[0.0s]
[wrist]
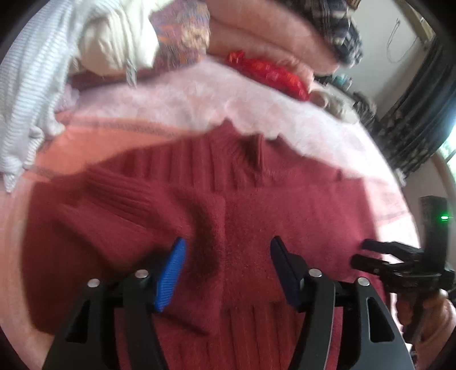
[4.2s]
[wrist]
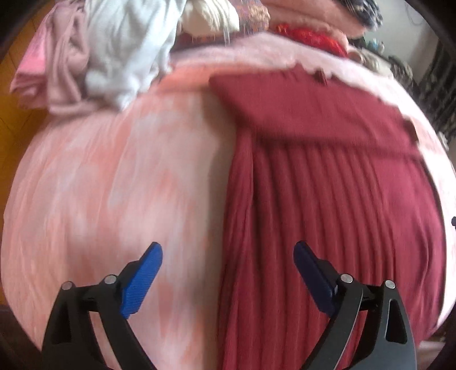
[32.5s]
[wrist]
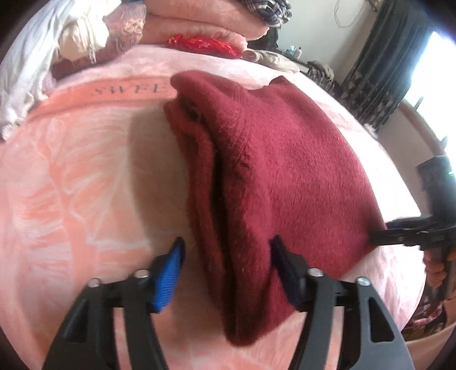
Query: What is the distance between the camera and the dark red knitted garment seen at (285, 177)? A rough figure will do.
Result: 14 cm
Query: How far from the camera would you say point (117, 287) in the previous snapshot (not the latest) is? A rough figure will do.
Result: 6 cm
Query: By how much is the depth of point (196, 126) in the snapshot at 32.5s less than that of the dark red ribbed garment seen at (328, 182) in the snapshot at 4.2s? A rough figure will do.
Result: 4 cm
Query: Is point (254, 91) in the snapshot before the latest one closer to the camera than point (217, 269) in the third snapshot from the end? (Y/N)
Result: N
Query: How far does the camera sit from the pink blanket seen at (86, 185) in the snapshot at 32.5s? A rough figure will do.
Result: 13 cm
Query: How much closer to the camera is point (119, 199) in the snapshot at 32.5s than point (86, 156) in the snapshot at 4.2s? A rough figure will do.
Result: 8 cm
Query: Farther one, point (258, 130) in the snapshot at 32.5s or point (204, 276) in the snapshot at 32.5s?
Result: point (258, 130) in the snapshot at 32.5s
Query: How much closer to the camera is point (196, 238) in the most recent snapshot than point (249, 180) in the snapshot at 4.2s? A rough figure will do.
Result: 3 cm
